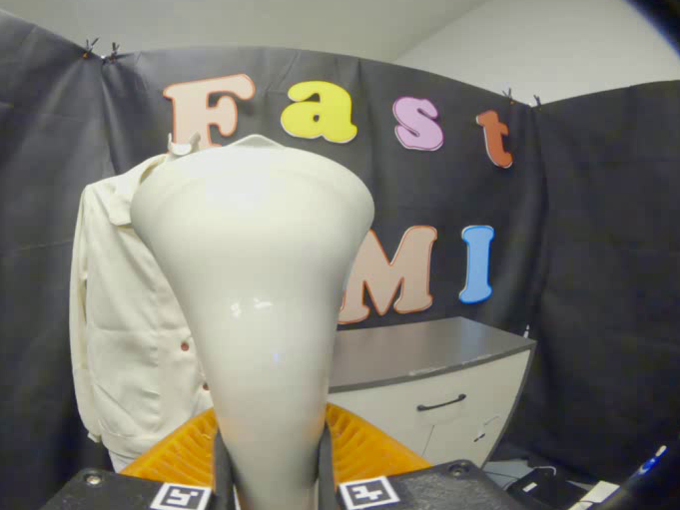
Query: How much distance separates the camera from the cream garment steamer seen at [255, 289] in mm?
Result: 95 millimetres
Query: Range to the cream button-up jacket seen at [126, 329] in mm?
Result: 438 millimetres
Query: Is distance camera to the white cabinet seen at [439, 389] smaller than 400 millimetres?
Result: no
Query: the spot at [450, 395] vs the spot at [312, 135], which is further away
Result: the spot at [312, 135]
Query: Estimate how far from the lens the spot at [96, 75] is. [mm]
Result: 628 millimetres
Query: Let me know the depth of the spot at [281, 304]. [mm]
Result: 97 millimetres
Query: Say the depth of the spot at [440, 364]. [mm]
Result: 566 millimetres
